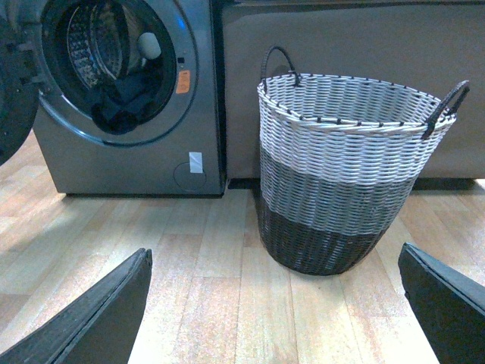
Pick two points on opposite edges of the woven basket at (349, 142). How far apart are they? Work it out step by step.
Physical span ~ 54.6 cm
Opposite edges: (329, 273), (365, 79)
Apparent span = sqrt((365 - 329)**2 + (273 - 79)**2) = 197 px
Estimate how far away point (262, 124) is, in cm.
70.6
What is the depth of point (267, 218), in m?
0.813
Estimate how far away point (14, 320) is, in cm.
68.8
